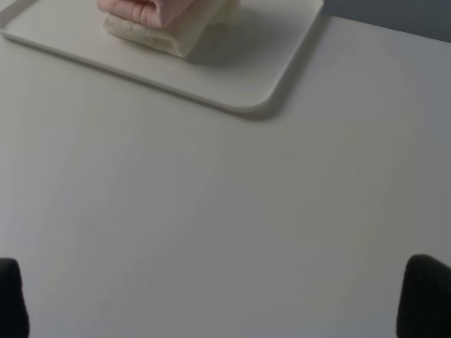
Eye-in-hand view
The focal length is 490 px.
Do you need to move left to be aligned with the tray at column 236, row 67?
no
distance camera the tray
I need it in cm. Tell me briefly.
Close to 53.0 centimetres.
